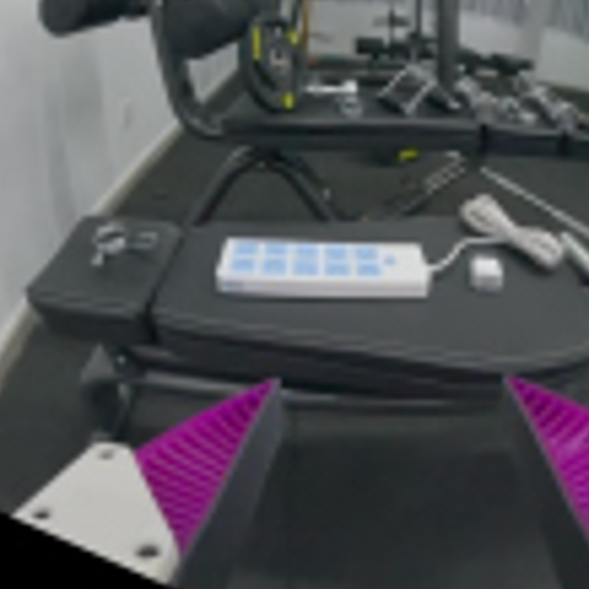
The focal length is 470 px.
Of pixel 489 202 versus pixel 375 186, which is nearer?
pixel 489 202

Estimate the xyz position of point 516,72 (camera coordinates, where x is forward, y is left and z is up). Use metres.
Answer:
(2.654, -1.450, 1.464)

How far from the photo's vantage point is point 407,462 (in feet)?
3.376

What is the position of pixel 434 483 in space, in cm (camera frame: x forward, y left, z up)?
(97.5, -29.0, -43.8)

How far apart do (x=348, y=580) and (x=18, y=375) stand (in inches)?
39.10

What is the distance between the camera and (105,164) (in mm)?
1751

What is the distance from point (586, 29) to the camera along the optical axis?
3.836m

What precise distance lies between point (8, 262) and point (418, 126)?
3.920 ft

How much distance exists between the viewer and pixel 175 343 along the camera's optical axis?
0.638 metres

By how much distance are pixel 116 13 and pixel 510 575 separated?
154.6 centimetres

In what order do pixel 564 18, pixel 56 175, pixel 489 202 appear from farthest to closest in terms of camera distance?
pixel 564 18 → pixel 56 175 → pixel 489 202

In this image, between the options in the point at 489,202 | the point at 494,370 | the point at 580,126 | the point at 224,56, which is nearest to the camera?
the point at 494,370

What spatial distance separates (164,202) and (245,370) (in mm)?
1497

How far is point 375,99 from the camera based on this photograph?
4.116 ft

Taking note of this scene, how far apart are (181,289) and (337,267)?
22.9 cm

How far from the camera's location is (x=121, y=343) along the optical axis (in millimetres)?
674

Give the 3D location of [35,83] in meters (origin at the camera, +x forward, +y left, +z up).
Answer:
(1.143, 0.811, 0.559)

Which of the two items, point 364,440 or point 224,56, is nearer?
point 364,440

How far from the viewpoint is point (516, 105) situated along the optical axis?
1.191 m

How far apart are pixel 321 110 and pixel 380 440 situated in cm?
82.5

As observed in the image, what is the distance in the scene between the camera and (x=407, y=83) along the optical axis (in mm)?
1194

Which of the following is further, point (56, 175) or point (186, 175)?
point (186, 175)

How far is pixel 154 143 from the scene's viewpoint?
225.0 centimetres
